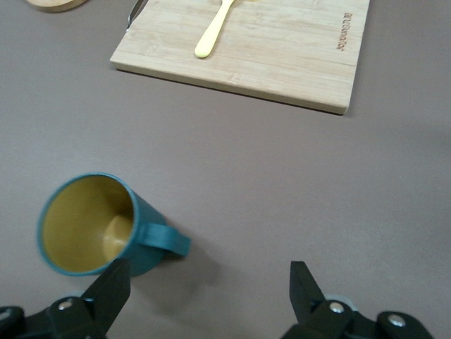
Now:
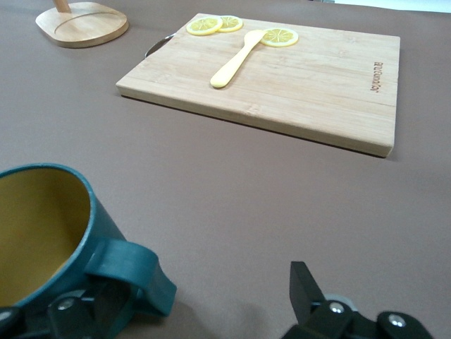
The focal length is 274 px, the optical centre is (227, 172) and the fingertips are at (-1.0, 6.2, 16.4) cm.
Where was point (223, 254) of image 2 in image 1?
[222, 206]
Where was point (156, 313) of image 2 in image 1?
[179, 253]
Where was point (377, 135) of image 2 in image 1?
[336, 98]
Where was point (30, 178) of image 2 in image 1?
[85, 181]
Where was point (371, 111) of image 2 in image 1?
[334, 72]
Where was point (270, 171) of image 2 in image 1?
[251, 135]
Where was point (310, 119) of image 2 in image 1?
[282, 85]
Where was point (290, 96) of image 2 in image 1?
[266, 61]
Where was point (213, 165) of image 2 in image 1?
[205, 133]
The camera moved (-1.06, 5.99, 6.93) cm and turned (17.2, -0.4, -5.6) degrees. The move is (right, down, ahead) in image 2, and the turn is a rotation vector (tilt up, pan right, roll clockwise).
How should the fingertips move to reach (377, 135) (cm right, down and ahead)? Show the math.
Same point in image 1: (336, 98)
Lens distortion: small
With the camera's turn undone = (336, 98) rotated by (-17.2, 0.4, 5.6) degrees = (338, 192)
Shift in y = 192 - 135 = 57 px
Pixels from centre = 192 - 172 = 20 px
Depth = (focal length × move down - pixels from centre × move ahead) / shift = (274 × 5.99 - 20 × 6.93) / 57 = (1641.26 - 138.6) / 57 = 1502.66 / 57 = 26.4 cm
Right of the camera = (x - centre x) × depth / focal length = (377 - 227) × 26.4 / 274 = 14.5 cm
Down from the camera = (y - centre y) × depth / focal length = (135 - 172) × 26.4 / 274 = -3.6 cm
Offset = (right, down, depth) - fingertips = (14.5, -3.6, 26.4) - (-1.0, 6.2, 16.4) = (15.5, -9.8, 10.0) cm
Between the fingers? no
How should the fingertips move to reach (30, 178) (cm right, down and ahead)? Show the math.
Same point in image 1: (85, 181)
Lens distortion: small
With the camera's turn undone = (85, 181) rotated by (-17.2, 0.4, 5.6) degrees = (76, 251)
Shift in y = 251 - 178 = 73 px
Pixels from centre = 251 - 172 = 79 px
Depth = (focal length × move down - pixels from centre × move ahead) / shift = (274 × 5.99 - 79 × 6.93) / 73 = (1641.26 - 547.47) / 73 = 1093.79 / 73 = 15.0 cm
Right of the camera ≈ -11.0 cm
Down from the camera ≈ 0.3 cm
Offset = (right, down, depth) - fingertips = (-11.0, 0.3, 15.0) - (-1.0, 6.2, 16.4) = (-10.0, -5.9, -1.4) cm
Between the fingers? no
